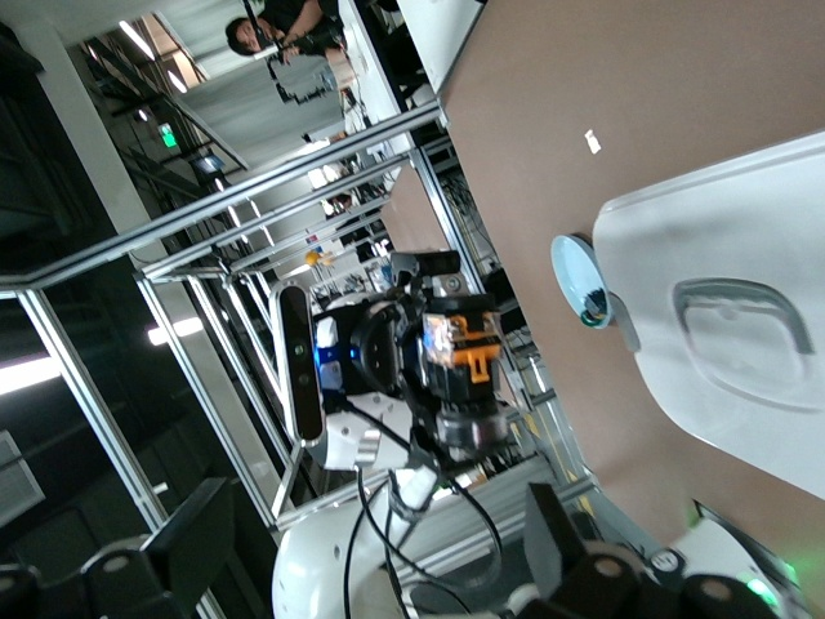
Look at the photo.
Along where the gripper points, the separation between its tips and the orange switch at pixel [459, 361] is 12 centimetres.
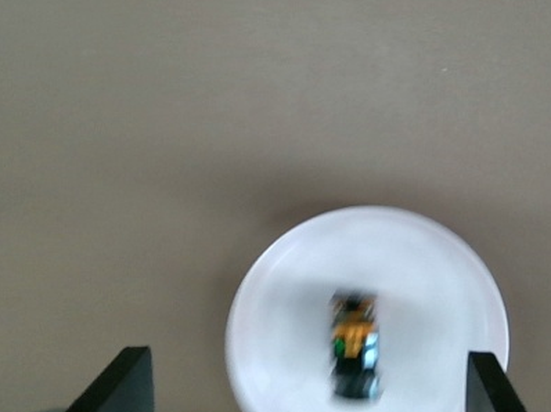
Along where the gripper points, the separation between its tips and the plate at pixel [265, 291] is 19 centimetres.
